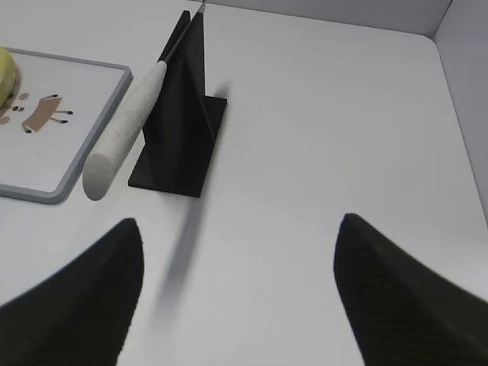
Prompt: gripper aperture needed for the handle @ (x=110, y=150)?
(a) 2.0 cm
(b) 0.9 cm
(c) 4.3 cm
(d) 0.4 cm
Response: (a)

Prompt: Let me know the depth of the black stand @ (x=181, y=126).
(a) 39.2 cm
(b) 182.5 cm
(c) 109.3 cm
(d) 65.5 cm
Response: (a)

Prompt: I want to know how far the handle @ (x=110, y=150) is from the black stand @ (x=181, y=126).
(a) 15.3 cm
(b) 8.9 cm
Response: (a)

